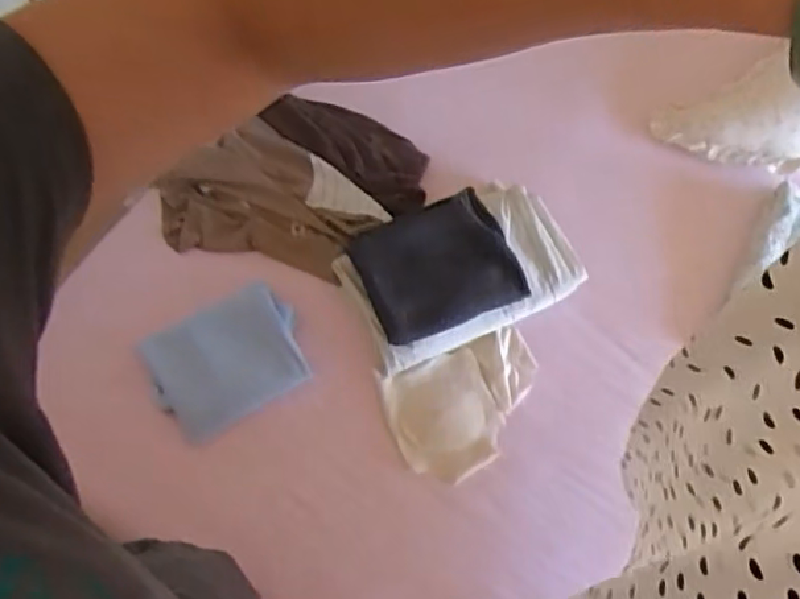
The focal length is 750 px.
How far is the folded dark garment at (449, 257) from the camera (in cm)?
107.4
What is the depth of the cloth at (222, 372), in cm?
104.1
